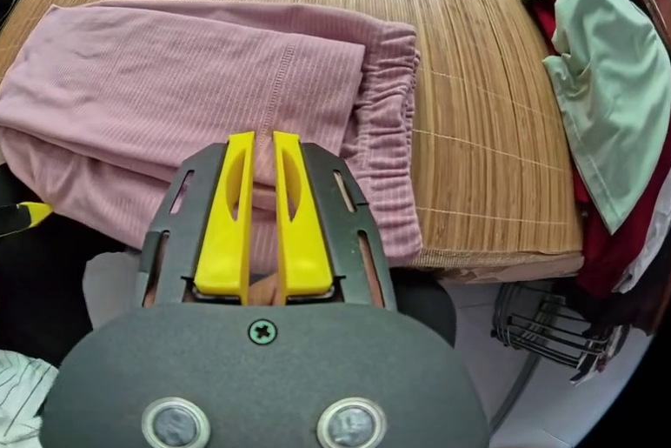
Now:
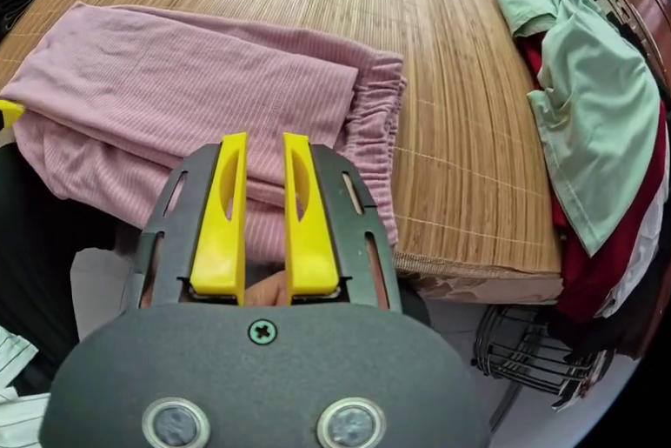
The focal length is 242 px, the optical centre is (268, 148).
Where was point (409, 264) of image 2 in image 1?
[434, 259]
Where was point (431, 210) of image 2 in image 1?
[455, 197]
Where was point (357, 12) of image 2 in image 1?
out of view
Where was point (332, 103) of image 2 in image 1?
[338, 89]
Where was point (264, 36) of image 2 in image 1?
[253, 16]
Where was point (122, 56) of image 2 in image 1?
[100, 58]
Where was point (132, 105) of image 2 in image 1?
[114, 112]
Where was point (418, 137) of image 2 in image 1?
[436, 116]
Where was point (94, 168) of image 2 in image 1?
[83, 186]
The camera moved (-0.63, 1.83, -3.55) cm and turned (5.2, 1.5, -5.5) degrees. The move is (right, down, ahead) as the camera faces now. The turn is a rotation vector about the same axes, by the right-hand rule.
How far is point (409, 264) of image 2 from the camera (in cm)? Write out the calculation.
In image 1: (434, 259)
Lens distortion: too large to triangulate
Depth by eye ≈ 22.7 cm
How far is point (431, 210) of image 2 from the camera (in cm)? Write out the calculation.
In image 1: (455, 197)
Lens distortion: too large to triangulate
Depth by eye ≈ 24.6 cm
